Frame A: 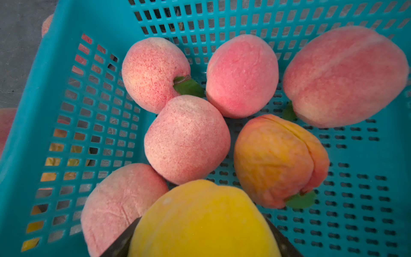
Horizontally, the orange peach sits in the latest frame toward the right.
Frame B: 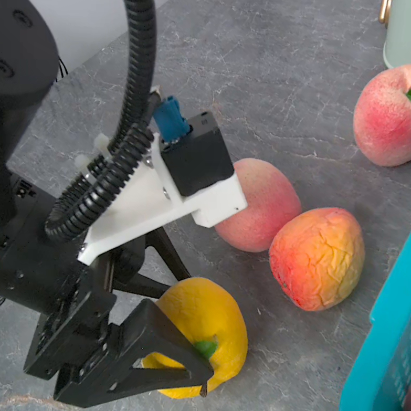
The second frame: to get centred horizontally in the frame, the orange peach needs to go left.
